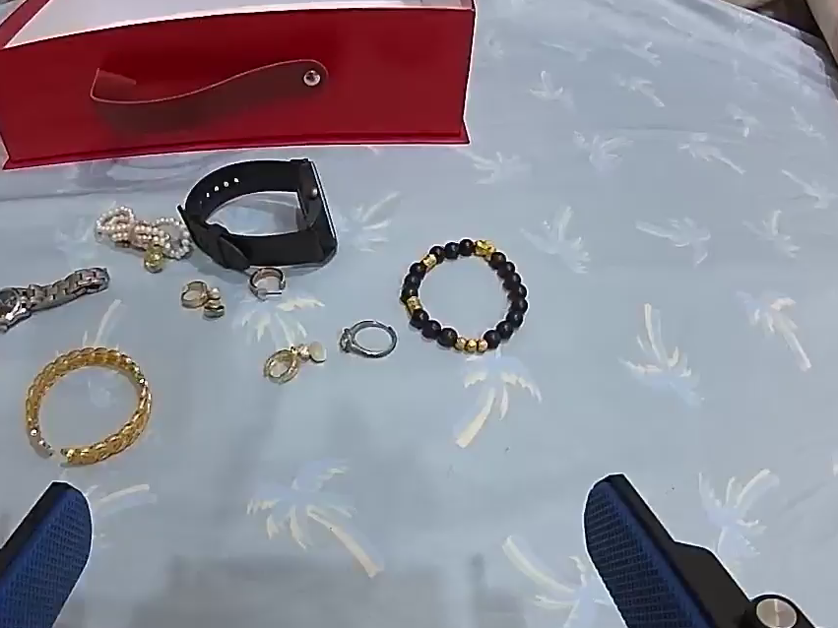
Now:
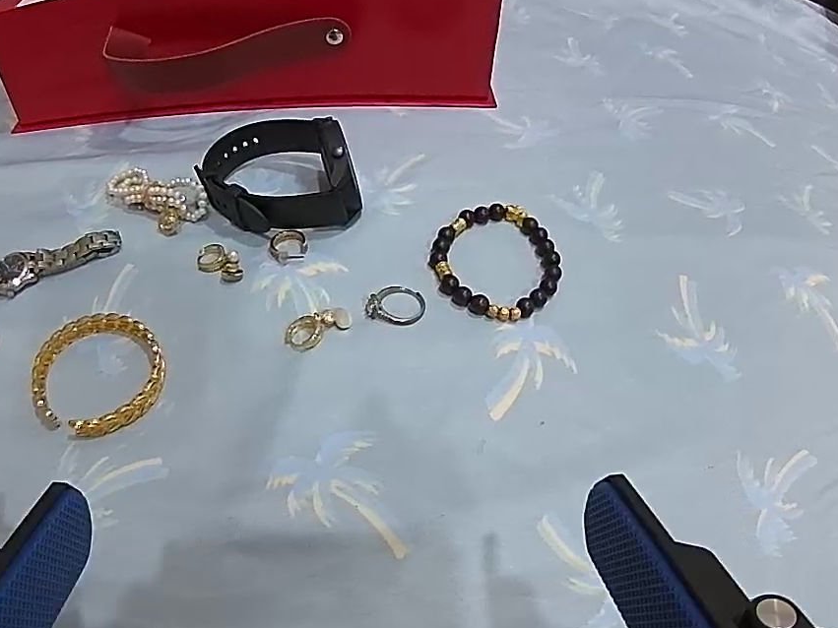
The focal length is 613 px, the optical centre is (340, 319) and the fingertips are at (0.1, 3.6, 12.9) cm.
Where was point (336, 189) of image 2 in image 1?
[312, 228]
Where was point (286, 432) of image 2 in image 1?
[265, 460]
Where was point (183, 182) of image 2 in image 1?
[167, 221]
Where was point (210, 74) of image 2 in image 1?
[193, 114]
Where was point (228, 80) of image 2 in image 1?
[211, 120]
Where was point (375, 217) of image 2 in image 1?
[350, 253]
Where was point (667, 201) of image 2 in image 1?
[634, 231]
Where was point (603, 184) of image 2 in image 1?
[571, 217]
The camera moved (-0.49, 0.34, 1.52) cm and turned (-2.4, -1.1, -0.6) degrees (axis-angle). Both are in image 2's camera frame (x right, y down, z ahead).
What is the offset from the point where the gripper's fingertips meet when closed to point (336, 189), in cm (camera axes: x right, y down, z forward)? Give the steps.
Match in image 1: (312, 228)
Lens distortion: too large to triangulate
Depth ~ 26.6 cm
Right of the camera = (x - centre x) * depth / focal length = (336 - 340) * 26.6 / 613 = -0.2 cm
Down from the camera = (y - centre y) * depth / focal length = (189 - 319) * 26.6 / 613 = -5.6 cm
From the fingertips = (right, down, depth) - fingertips = (-0.2, -5.6, 26.6) - (0.1, 3.6, 12.9) = (-0.3, -9.2, 13.7) cm
Would closing now pinch that exact spot? no
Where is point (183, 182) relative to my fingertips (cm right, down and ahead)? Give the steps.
Match in image 1: (167, 221)
Lens distortion: too large to triangulate
Depth ~ 30.5 cm
Right of the camera ~ -8.2 cm
Down from the camera ~ -7.1 cm
From the fingertips = (right, down, depth) - fingertips = (-8.2, -7.1, 30.5) - (0.1, 3.6, 12.9) = (-8.3, -10.7, 17.6) cm
Would closing now pinch that exact spot? no
